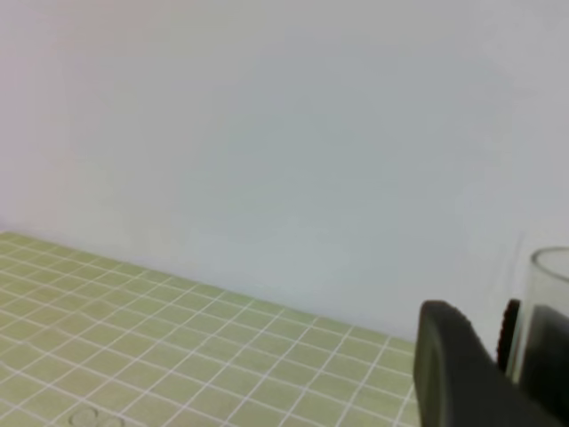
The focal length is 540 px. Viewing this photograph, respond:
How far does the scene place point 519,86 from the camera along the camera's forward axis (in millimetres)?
527

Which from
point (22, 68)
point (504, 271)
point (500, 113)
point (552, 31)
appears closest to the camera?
point (552, 31)

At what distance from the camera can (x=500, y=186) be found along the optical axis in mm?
567

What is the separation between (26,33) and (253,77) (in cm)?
39.3

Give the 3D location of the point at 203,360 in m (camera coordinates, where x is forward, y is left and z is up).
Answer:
(0.616, 0.081, -0.150)

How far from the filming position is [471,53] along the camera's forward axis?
21.13 inches

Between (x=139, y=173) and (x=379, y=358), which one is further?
(x=139, y=173)

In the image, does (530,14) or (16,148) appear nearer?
(530,14)

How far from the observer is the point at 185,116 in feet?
2.372

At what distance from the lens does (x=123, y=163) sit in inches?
31.63

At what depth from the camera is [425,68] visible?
1.841 ft

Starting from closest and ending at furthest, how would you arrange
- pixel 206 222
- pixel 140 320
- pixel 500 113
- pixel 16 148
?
pixel 500 113 < pixel 140 320 < pixel 206 222 < pixel 16 148

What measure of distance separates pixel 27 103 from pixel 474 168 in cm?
67.8

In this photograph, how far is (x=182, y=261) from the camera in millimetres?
811

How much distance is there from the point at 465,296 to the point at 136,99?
1.642 feet

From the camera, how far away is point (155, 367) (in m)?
0.602

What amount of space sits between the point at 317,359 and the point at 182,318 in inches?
7.48

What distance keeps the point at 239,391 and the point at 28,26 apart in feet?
2.026

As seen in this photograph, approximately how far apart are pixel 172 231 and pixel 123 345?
21.1cm

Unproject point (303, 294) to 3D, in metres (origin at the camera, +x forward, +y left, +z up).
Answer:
(0.727, -0.039, -0.089)

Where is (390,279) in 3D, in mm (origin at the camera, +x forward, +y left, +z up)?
(660, -141, -62)

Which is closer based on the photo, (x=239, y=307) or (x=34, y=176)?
(x=239, y=307)

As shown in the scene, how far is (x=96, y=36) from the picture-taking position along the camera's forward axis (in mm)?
748
